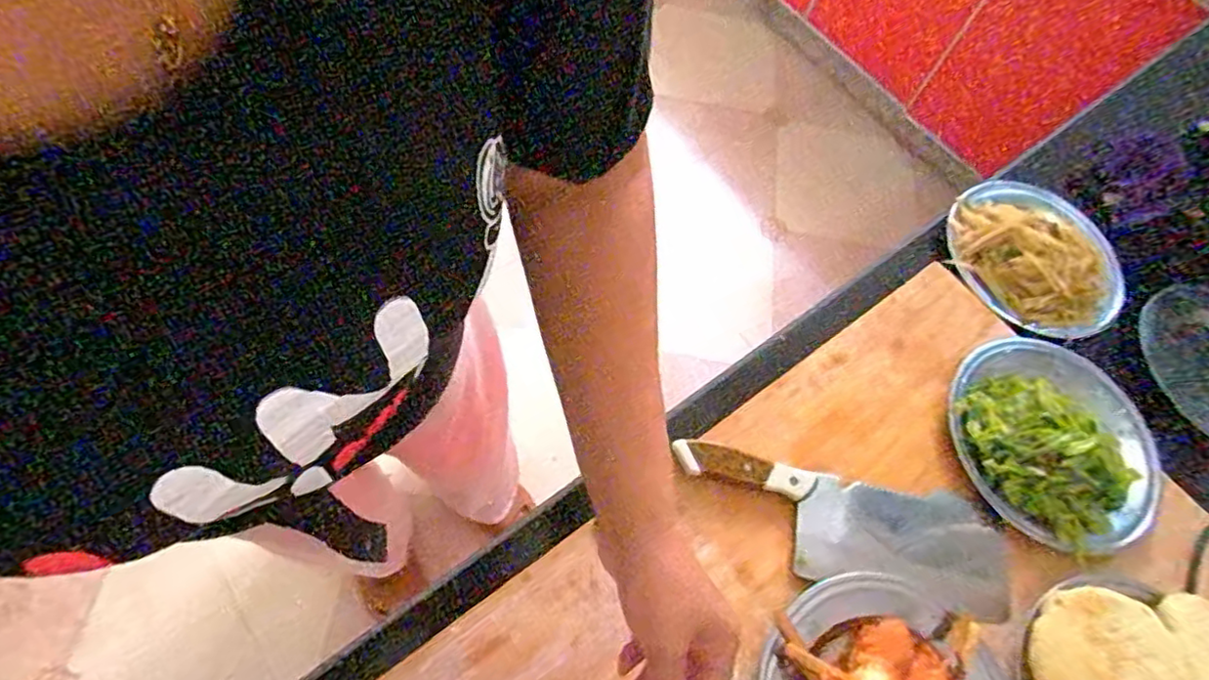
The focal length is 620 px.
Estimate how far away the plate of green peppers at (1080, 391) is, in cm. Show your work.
Endpoints: (1055, 344), (1055, 550)
Physical span ≈ 19.2 cm
Apparent span = 550 − 344 = 206 px
Depth = focal length × physical span / apparent span = 620 × 19.2 / 206 = 57.8 cm
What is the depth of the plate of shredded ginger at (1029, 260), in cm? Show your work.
Endpoints: (956, 198), (1117, 318)
Physical span ≈ 22.7 cm
Apparent span = √((1117 − 956)² + (318 − 198)²) = 201 px
Depth = focal length × physical span / apparent span = 620 × 22.7 / 201 = 70.0 cm
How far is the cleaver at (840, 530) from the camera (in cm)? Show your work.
Endpoints: (679, 466), (1005, 543)
Physical span ≈ 28.9 cm
Apparent span = √((1005 − 679)² + (543 − 466)²) = 335 px
Depth = focal length × physical span / apparent span = 620 × 28.9 / 335 = 53.5 cm
